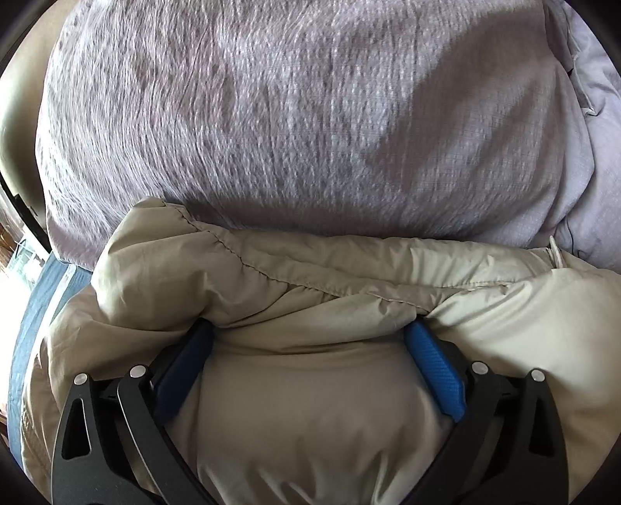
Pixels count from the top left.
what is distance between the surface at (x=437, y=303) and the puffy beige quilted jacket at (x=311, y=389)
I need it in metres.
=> 0.074 meters.
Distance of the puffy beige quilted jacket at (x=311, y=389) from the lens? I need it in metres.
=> 0.087 meters.
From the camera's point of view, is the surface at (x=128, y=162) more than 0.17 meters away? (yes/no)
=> No.
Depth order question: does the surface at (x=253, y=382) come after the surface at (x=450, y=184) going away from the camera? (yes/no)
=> No.
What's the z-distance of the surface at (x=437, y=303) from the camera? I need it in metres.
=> 0.107 meters.
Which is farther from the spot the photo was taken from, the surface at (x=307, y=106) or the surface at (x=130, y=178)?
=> The surface at (x=130, y=178).
